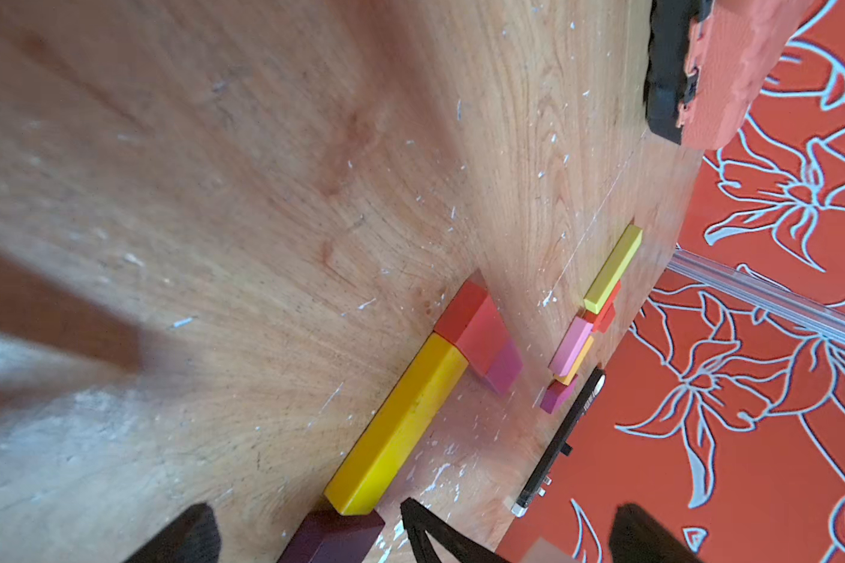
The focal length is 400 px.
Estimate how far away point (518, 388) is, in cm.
37.4
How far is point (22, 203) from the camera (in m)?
0.070
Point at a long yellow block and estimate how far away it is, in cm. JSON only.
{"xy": [363, 478], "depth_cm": 18.9}
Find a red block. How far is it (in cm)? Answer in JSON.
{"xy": [471, 325], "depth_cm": 20.0}
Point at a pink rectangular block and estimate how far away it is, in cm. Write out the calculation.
Location: (579, 330)
Opposite edges: (555, 375), (585, 319)
Size in the image = sqrt((585 - 555)^2 + (375 - 319)^2) = 64 px
Real size: about 6.2 cm
Depth = focal length * real size / size in the image = 400 * 6.2 / 64 = 38.8 cm
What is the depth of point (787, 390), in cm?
72.3
